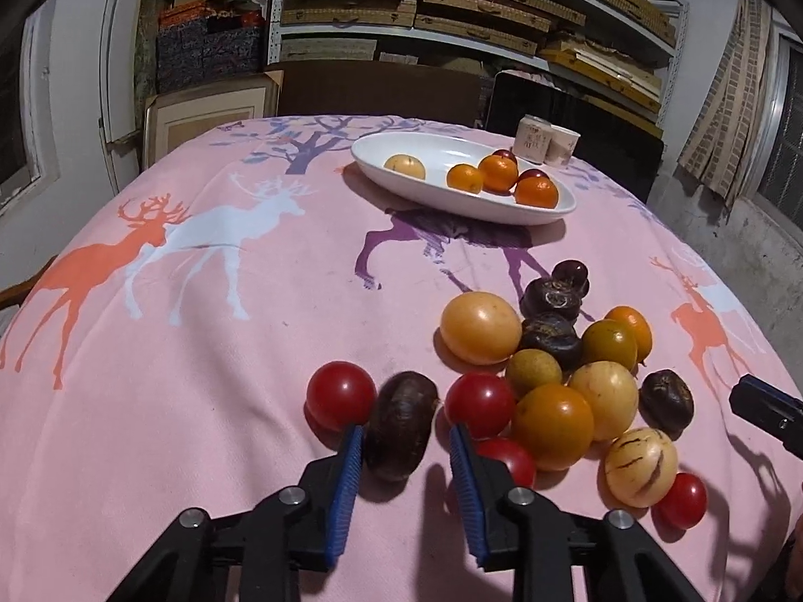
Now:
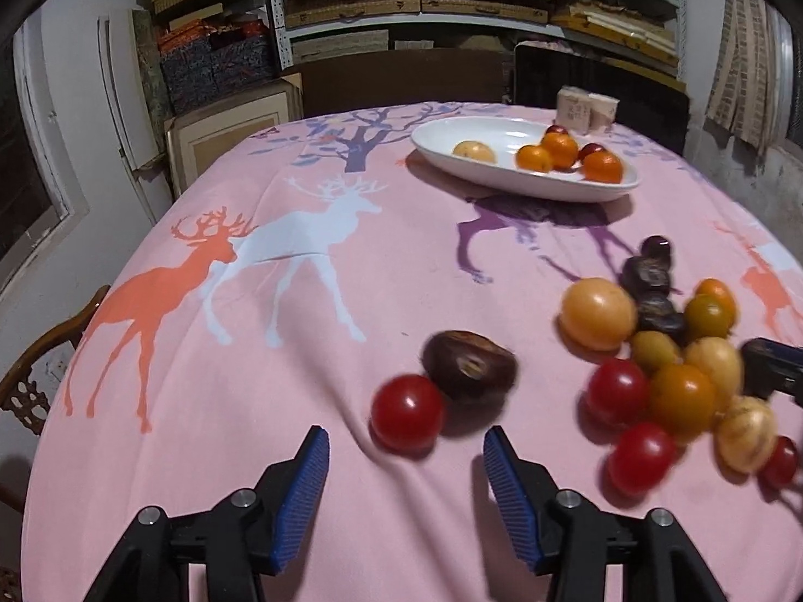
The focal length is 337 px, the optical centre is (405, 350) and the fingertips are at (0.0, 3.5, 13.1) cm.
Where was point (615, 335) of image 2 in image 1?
[493, 350]
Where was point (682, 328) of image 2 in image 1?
[576, 351]
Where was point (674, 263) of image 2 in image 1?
[589, 288]
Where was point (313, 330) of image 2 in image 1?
[206, 313]
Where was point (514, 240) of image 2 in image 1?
[420, 253]
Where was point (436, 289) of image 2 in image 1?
[326, 289]
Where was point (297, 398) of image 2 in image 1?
[184, 371]
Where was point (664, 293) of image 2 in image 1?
[565, 316]
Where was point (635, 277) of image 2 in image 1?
[537, 297]
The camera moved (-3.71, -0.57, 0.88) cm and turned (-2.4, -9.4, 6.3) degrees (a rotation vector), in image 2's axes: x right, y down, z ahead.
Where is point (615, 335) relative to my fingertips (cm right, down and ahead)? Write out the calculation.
Match in image 1: (493, 350)
Lens distortion: too large to triangulate
Estimated depth ≈ 14.6 cm
Right of the camera ≈ 10.6 cm
Down from the camera ≈ -0.7 cm
From the fingertips = (right, down, depth) - fingertips = (10.6, -0.7, 14.6) - (0.0, 3.5, 13.1) = (10.6, -4.2, 1.5) cm
Between the fingers? no
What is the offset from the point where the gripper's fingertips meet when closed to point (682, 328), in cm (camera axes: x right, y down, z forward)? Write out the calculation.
Match in image 1: (576, 351)
Lens distortion: too large to triangulate
Estimated depth ≈ 14.2 cm
Right of the camera ≈ 15.7 cm
Down from the camera ≈ -1.2 cm
From the fingertips = (right, down, depth) - fingertips = (15.7, -1.2, 14.2) - (0.0, 3.5, 13.1) = (15.7, -4.7, 1.1) cm
Between the fingers? no
